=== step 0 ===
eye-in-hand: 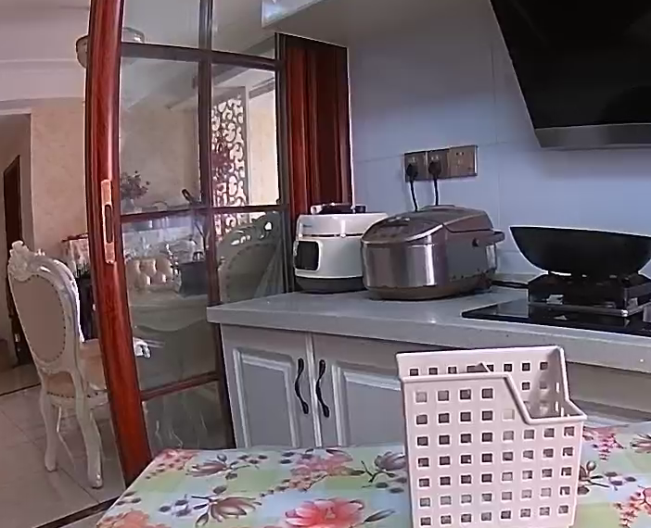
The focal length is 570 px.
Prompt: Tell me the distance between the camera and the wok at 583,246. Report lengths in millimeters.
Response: 966 millimetres

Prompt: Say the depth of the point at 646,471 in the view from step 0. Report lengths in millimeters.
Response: 509 millimetres

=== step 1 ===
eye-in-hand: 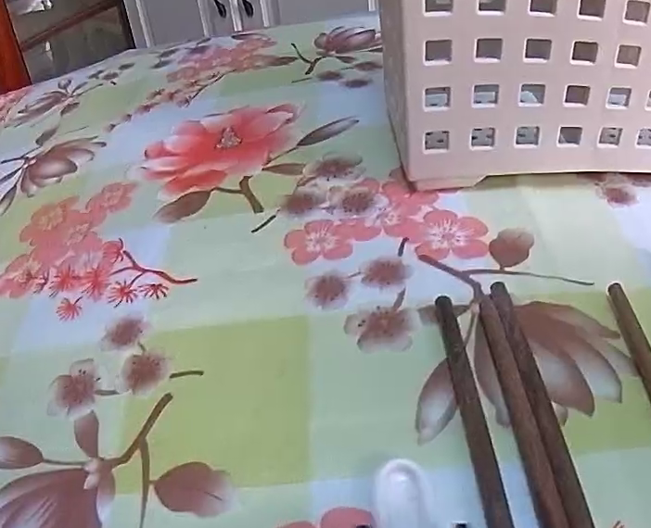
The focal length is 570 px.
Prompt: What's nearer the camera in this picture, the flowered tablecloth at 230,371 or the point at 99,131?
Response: the flowered tablecloth at 230,371

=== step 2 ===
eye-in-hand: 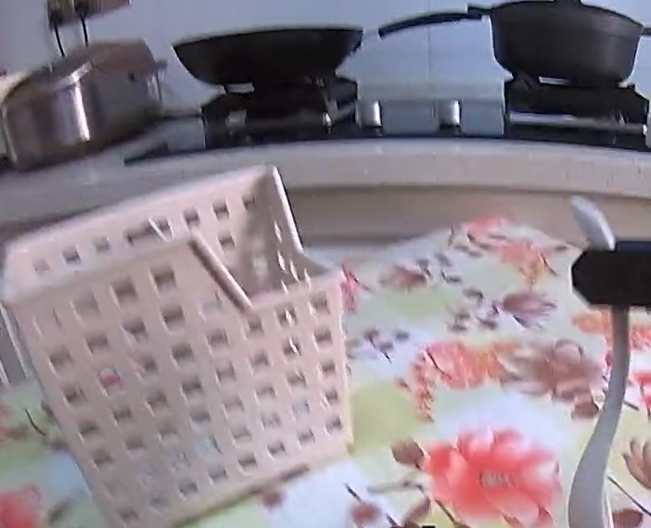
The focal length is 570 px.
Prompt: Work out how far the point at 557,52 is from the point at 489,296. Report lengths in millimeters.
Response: 460 millimetres

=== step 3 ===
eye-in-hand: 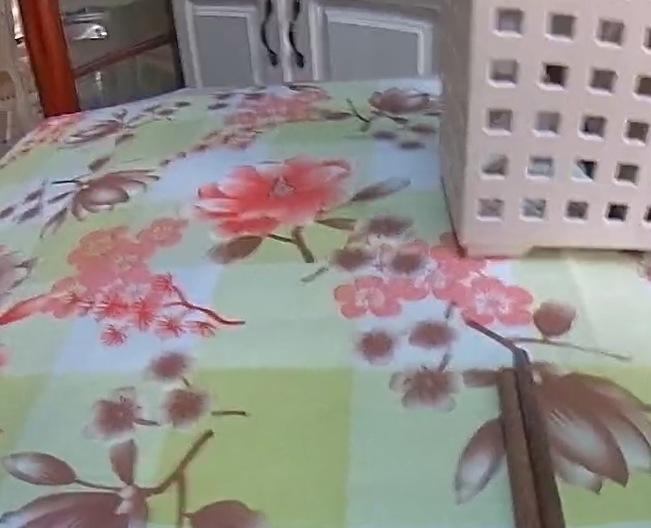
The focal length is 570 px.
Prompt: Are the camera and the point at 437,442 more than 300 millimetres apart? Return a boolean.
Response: false

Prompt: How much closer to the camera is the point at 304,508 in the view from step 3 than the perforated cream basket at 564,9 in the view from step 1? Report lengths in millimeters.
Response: 26 millimetres

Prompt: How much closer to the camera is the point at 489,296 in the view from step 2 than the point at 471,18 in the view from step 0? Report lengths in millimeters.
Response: 1080 millimetres

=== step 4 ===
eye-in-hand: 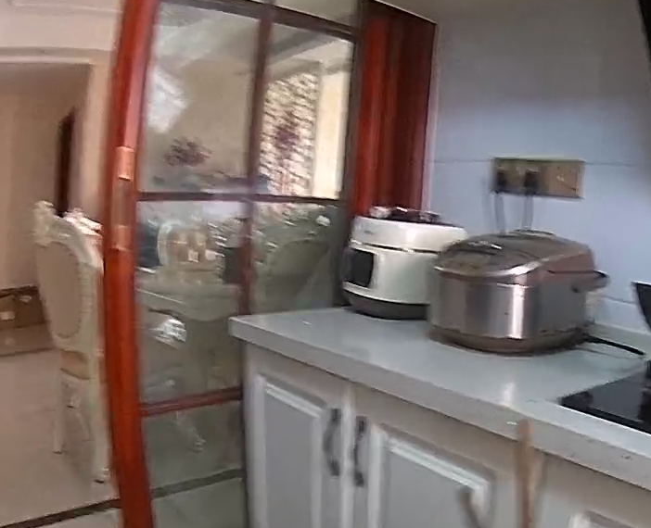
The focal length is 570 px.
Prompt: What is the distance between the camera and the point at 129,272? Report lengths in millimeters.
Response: 1213 millimetres

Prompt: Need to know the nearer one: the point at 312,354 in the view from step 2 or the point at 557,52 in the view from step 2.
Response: the point at 312,354 in the view from step 2

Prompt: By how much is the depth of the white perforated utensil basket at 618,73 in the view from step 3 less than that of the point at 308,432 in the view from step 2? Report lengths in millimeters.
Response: 122 millimetres

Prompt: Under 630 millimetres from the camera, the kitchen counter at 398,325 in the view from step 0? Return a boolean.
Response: false

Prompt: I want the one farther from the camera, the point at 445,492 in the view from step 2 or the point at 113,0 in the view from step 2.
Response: the point at 113,0 in the view from step 2

